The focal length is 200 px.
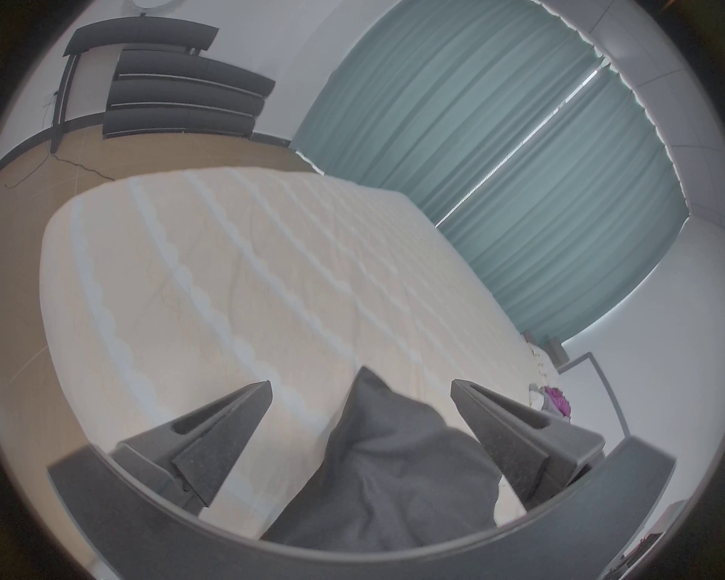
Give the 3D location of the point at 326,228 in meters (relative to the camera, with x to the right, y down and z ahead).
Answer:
(-0.062, -0.106, 0.323)

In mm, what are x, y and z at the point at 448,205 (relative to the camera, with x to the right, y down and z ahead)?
(666, -657, 1370)

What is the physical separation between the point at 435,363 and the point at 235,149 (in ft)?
5.587

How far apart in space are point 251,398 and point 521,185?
5.771 feet

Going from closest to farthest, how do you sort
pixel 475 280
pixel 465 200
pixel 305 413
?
pixel 305 413, pixel 475 280, pixel 465 200

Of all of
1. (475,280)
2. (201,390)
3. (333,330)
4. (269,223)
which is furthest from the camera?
(475,280)

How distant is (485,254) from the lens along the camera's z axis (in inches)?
54.72

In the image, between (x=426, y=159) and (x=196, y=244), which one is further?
(x=426, y=159)

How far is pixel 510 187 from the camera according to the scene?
110.8cm

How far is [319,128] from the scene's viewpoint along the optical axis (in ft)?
4.931

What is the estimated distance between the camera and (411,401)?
19.7 centimetres

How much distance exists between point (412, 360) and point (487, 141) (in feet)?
5.383

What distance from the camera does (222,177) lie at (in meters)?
0.221

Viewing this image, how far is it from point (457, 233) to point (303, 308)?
1.545m

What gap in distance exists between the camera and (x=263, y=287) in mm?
183

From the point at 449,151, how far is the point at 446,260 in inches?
40.89

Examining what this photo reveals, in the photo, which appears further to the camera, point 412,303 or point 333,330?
point 412,303

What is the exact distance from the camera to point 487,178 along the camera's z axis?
1159mm

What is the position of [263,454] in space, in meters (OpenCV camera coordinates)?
(-0.068, 0.113, 0.101)

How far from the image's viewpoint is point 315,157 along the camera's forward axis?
164.7cm

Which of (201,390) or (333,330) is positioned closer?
(201,390)

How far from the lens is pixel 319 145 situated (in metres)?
1.582

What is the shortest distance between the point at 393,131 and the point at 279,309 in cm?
174.6
